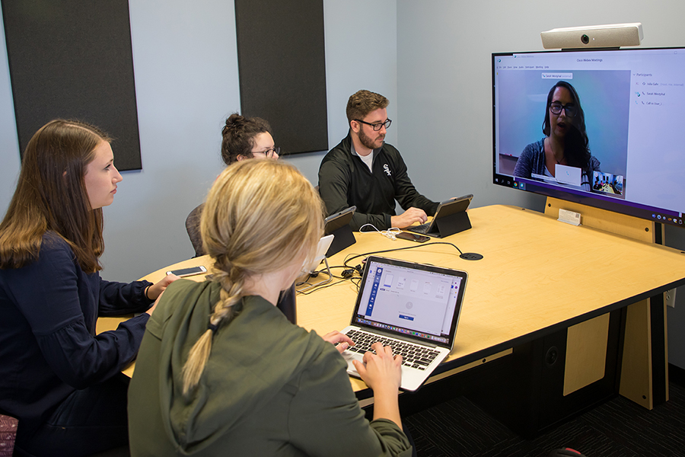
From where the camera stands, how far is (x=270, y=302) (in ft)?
3.35

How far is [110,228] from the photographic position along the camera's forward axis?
3.10 meters

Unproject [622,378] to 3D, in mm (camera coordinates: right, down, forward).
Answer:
(1268, 682, 2424)

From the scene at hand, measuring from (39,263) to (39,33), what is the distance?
1.98 metres

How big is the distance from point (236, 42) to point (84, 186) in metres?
2.12

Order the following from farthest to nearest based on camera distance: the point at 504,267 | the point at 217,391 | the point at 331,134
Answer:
the point at 331,134
the point at 504,267
the point at 217,391

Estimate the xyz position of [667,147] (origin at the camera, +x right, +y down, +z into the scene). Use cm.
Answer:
(130, -32, 213)

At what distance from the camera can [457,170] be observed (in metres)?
3.70

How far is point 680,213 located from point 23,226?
7.54 ft

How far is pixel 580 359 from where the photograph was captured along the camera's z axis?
2254mm

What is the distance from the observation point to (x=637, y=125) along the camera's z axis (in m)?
2.22

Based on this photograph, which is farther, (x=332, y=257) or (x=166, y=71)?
(x=166, y=71)

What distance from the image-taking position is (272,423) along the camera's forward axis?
861 mm

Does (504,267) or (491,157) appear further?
(491,157)

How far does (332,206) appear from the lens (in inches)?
110

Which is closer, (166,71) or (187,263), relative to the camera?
(187,263)

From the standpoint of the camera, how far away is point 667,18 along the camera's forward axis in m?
2.34

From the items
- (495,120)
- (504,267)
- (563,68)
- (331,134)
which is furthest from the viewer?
(331,134)

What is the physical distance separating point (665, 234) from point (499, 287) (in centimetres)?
115

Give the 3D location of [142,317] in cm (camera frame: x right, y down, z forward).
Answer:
(-59, 26, 158)

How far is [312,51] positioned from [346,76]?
0.34m

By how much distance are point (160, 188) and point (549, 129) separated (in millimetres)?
2221

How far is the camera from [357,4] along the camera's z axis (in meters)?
3.80
